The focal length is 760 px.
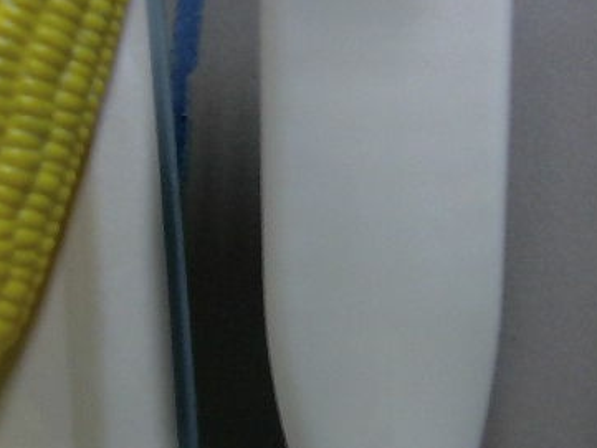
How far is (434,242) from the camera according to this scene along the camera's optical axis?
0.119 metres

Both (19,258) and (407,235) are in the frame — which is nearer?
(407,235)

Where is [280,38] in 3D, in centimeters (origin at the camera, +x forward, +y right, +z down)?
(11.8, -0.3, -2.9)

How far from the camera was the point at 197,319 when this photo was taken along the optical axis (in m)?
0.256

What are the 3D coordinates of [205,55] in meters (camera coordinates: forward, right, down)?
(0.265, -0.032, -0.059)

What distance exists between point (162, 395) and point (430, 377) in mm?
76

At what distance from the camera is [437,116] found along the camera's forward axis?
0.119m

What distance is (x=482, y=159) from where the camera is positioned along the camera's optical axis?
4.72 inches

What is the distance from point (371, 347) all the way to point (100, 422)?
0.080 metres

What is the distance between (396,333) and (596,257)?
0.517 ft

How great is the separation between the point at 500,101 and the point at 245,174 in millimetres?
149

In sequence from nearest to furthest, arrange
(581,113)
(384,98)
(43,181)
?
1. (384,98)
2. (43,181)
3. (581,113)

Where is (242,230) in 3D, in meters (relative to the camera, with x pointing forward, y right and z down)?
(0.259, -0.019, 0.002)

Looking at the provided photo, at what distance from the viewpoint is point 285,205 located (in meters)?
0.120

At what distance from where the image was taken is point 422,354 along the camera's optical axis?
120 millimetres

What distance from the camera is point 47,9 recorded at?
0.157m

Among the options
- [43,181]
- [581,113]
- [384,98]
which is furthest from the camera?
[581,113]

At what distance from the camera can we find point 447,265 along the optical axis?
0.391 feet

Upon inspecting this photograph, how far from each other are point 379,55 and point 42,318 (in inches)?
4.32

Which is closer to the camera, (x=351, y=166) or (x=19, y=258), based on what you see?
(x=351, y=166)

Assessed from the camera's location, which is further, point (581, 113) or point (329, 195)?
point (581, 113)

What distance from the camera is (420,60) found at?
118 millimetres

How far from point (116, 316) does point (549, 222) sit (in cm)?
15.1
